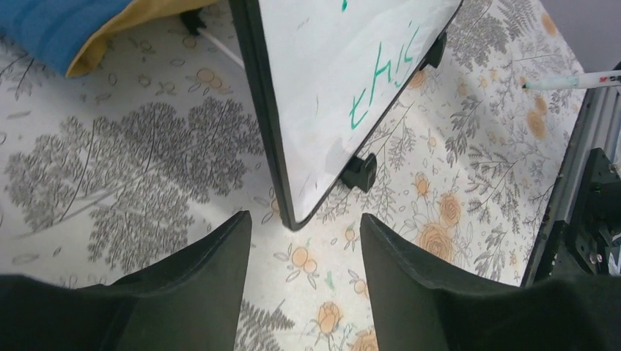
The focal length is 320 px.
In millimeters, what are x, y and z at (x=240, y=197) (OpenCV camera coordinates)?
(-43, 14, 195)

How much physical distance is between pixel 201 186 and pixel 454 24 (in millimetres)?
342

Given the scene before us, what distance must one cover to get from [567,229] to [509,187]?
0.369 ft

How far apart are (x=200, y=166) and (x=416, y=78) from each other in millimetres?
222

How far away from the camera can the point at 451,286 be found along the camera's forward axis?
0.064 meters

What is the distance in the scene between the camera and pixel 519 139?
0.371 m

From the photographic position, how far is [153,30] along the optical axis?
7.62 inches

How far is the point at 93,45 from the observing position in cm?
16.6

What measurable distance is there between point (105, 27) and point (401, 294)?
17.1 cm

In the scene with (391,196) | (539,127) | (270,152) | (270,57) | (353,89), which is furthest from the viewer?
(539,127)

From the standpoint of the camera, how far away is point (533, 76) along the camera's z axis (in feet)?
1.407

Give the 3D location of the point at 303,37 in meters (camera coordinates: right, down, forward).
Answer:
(-0.002, -0.042, 0.096)

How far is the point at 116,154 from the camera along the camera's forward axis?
168 mm

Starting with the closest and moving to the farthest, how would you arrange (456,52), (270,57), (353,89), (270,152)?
(270,57), (270,152), (353,89), (456,52)

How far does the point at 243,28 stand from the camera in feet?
0.249

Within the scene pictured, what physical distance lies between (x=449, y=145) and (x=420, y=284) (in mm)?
267

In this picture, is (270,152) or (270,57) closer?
(270,57)

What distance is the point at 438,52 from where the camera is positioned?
0.284 meters

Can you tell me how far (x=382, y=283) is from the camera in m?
0.104

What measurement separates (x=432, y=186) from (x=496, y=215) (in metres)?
0.092

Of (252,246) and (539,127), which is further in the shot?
(539,127)

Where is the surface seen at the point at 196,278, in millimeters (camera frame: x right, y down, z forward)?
(-27, 25, 76)
